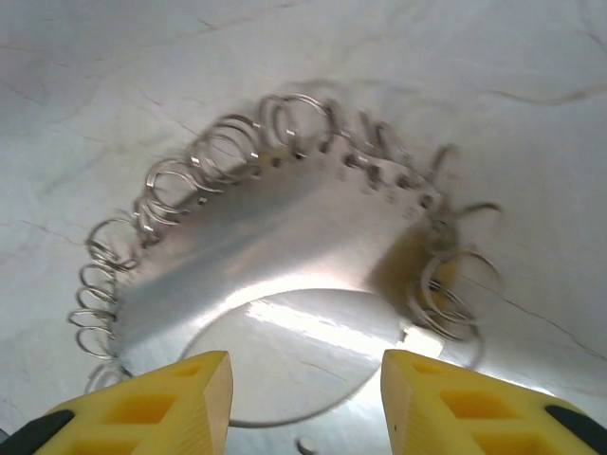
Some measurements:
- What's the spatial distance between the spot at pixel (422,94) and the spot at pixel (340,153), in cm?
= 3.2
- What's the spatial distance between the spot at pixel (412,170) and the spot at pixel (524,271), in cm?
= 4.5
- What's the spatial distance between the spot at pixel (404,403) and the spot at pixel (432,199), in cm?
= 6.6
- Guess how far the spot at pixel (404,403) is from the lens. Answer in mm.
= 73
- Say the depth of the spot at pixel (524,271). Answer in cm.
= 10.9
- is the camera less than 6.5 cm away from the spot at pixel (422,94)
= no
